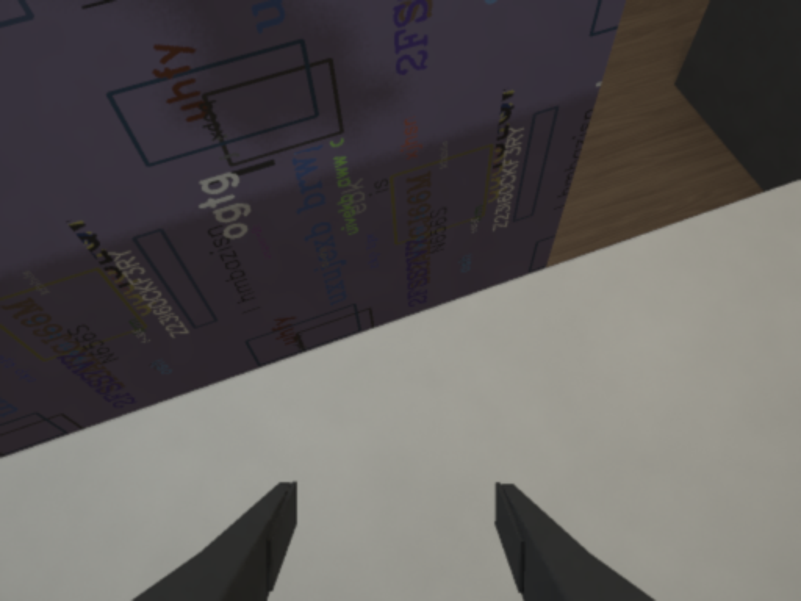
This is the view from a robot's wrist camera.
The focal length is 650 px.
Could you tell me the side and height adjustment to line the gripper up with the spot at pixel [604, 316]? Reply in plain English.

Shift it 9 centimetres to the right and 3 centimetres up.

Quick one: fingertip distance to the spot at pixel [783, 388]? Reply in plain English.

roughly 19 centimetres

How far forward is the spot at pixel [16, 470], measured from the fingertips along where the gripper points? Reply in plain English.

About 11 centimetres, forward only.

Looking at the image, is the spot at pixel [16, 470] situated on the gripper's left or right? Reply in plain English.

Going by the photo, left.

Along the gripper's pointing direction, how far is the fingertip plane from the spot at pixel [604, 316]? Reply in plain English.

Something like 14 centimetres.

